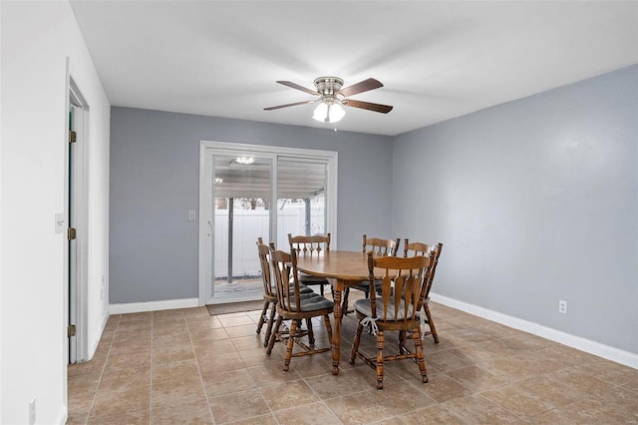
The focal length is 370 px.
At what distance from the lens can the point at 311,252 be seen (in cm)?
391

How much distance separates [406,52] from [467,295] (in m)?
2.94

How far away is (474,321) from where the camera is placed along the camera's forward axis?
3.92m

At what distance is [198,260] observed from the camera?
177 inches

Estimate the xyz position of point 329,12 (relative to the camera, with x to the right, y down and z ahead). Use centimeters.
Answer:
(6, -117, 215)

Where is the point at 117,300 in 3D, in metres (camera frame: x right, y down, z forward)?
(-2.25, 0.98, 4.08)

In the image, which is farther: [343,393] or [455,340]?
[455,340]

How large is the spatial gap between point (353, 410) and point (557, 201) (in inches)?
105

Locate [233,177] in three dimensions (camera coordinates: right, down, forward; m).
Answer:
(-1.11, -0.46, 4.75)

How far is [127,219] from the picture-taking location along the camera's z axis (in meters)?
4.15

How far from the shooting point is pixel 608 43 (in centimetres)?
251

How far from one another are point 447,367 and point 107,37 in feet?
11.1

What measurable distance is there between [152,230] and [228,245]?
36.8 inches

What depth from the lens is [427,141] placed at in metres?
5.00

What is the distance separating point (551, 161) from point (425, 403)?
254 centimetres

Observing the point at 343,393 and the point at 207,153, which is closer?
the point at 343,393

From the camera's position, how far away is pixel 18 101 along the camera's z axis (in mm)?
1375

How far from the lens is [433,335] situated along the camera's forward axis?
3.26 metres

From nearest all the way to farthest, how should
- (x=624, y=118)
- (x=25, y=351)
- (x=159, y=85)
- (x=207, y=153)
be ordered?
(x=25, y=351) < (x=624, y=118) < (x=159, y=85) < (x=207, y=153)

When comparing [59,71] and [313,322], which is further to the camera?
[313,322]

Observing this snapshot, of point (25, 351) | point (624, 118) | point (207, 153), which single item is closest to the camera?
point (25, 351)

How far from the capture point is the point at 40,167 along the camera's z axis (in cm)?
161

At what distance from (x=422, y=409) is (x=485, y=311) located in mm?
2248
